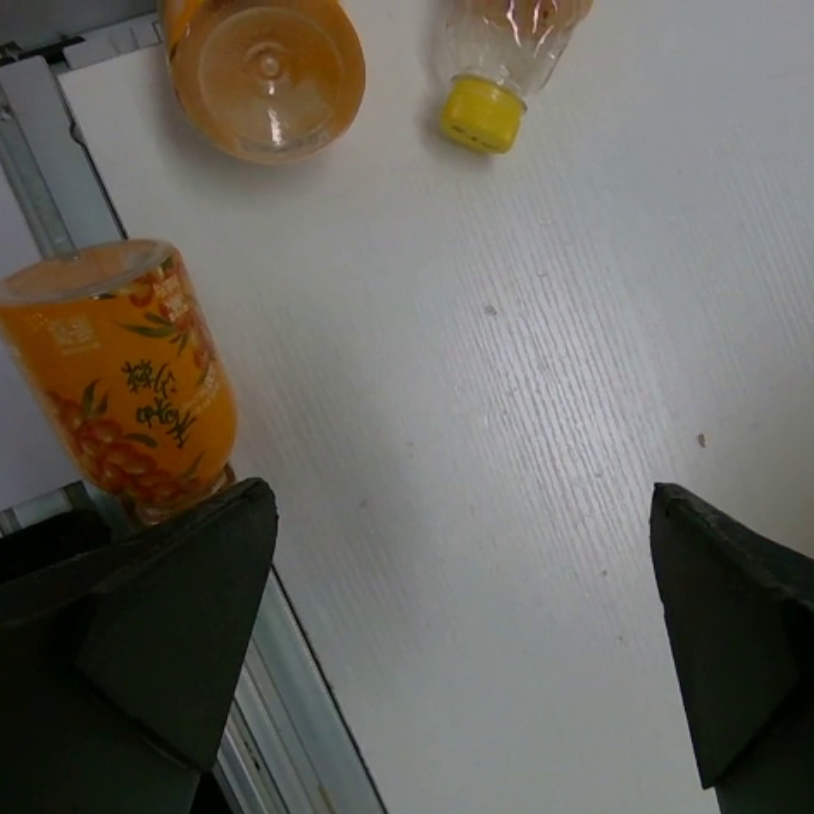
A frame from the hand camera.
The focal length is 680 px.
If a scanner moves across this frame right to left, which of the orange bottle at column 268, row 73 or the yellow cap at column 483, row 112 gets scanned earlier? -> the yellow cap
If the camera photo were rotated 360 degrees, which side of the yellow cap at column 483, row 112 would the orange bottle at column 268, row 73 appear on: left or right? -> left
